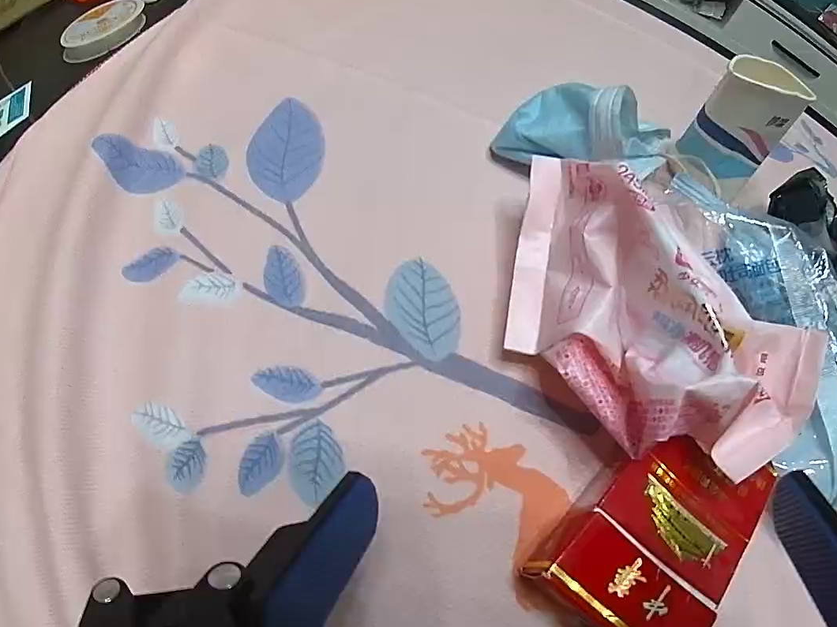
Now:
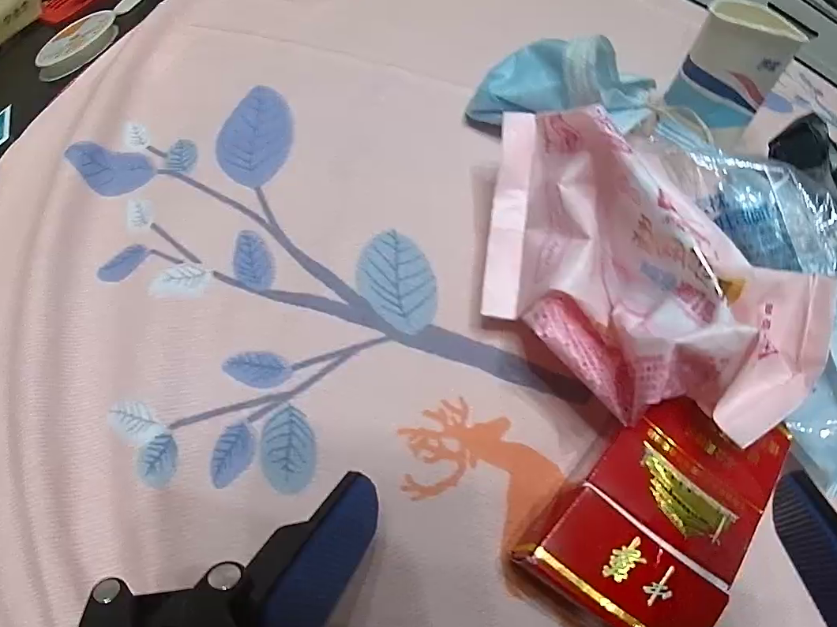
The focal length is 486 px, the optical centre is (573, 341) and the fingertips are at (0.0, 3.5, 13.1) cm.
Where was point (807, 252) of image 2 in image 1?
[801, 306]
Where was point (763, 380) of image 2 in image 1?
[756, 423]
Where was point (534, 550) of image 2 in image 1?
[549, 566]
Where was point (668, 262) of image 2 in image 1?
[679, 313]
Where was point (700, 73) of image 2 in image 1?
[712, 126]
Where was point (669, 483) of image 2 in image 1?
[668, 511]
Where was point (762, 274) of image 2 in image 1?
[760, 326]
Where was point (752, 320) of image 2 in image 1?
[748, 368]
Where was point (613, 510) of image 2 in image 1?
[619, 534]
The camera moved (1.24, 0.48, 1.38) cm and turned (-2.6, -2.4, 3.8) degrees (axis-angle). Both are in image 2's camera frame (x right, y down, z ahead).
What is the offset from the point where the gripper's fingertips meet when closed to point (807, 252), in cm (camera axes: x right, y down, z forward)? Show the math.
In image 1: (801, 306)
Lens distortion: too large to triangulate
Depth by eye ~ 17.5 cm
Right of the camera ~ 9.3 cm
Down from the camera ~ -3.5 cm
Offset = (right, down, depth) - fingertips = (9.3, -3.5, 17.5) - (0.0, 3.5, 13.1) = (9.3, -7.0, 4.4) cm
Would the fingertips close on that exact spot? no
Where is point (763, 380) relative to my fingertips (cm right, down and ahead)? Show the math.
In image 1: (756, 423)
Lens distortion: too large to triangulate
Depth by eye ~ 14.2 cm
Right of the camera ~ 5.9 cm
Down from the camera ~ 1.2 cm
Offset = (right, down, depth) - fingertips = (5.9, 1.2, 14.2) - (0.0, 3.5, 13.1) = (5.9, -2.3, 1.1) cm
Would the fingertips close on that exact spot? no
